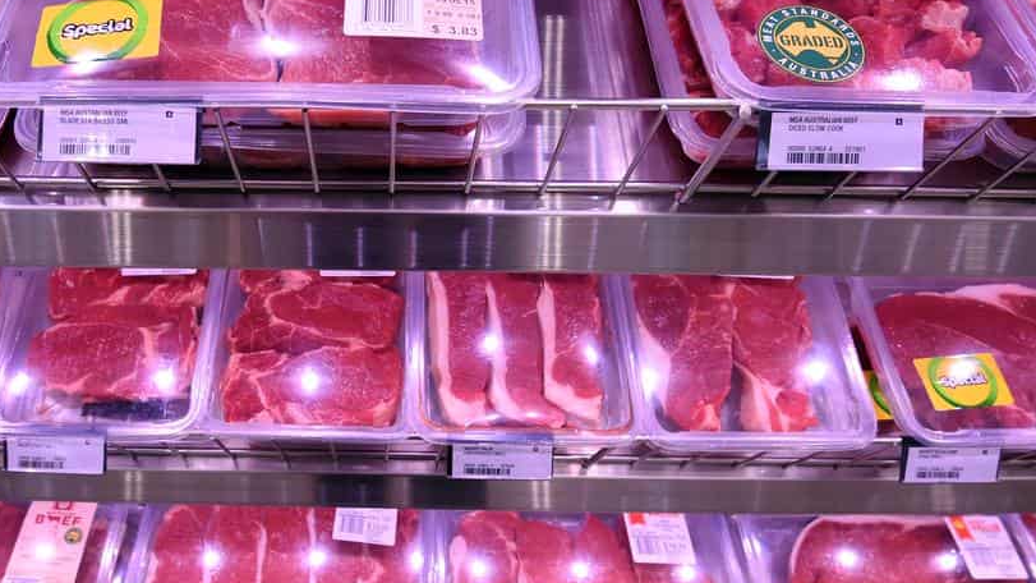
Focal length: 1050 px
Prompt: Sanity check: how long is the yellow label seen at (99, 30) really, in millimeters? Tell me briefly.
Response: My estimate is 55 millimetres.

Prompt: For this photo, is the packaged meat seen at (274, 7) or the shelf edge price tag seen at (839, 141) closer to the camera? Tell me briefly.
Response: The closer one is the shelf edge price tag.

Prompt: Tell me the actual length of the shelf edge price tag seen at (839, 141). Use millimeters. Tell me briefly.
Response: I make the shelf edge price tag seen at (839, 141) about 63 millimetres.

